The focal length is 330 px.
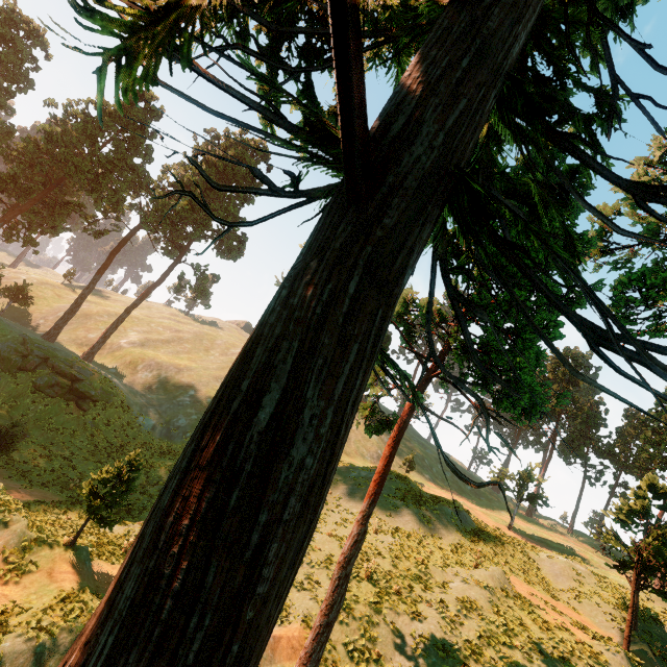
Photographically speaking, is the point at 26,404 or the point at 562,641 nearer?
the point at 562,641

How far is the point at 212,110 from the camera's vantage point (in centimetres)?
408

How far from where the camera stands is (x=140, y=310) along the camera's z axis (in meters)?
65.9

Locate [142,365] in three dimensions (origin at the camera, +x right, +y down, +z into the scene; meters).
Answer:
(-24.57, 4.08, 42.84)

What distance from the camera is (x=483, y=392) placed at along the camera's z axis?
15.1 metres

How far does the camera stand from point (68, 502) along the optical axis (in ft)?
68.8

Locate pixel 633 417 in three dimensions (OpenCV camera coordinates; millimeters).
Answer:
(53962, 15109, 60062)

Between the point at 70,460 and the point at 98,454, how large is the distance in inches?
73.5

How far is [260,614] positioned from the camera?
8.38 feet

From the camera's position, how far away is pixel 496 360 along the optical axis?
559 inches

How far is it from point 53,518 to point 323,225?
2452 cm

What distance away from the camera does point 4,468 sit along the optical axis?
22516 mm

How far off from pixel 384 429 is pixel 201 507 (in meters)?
13.8

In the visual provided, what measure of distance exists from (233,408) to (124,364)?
4670cm

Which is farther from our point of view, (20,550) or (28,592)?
(20,550)

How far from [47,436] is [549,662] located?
3429 centimetres

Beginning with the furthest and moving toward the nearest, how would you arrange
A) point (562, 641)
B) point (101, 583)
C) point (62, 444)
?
point (62, 444) → point (562, 641) → point (101, 583)

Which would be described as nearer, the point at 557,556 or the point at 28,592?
the point at 28,592

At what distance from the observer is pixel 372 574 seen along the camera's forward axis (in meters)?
16.8

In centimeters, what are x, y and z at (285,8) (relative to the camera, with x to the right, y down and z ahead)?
(-136, -908, 933)

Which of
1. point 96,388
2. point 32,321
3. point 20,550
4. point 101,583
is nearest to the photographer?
point 20,550

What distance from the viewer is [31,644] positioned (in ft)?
27.4

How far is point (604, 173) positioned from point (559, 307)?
248 cm
